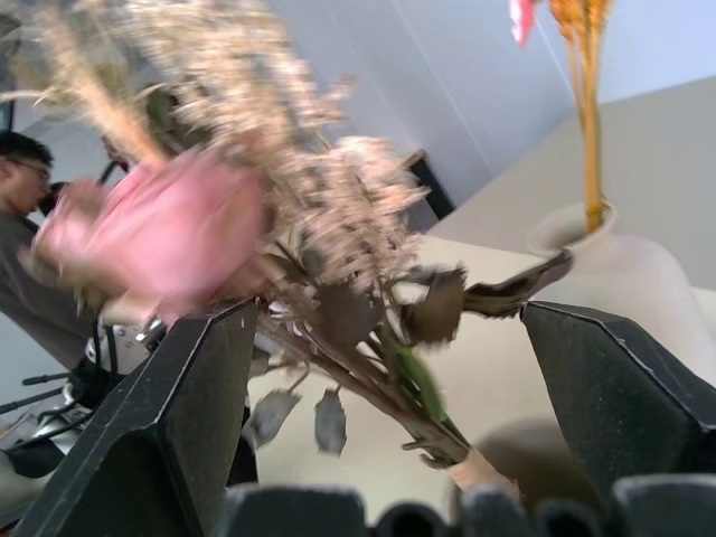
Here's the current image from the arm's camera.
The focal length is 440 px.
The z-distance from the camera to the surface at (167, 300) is 115 mm.
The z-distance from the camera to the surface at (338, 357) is 155 mm.
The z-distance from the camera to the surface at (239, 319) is 93 mm.
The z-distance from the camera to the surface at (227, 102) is 116 mm.
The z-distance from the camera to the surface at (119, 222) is 111 mm.
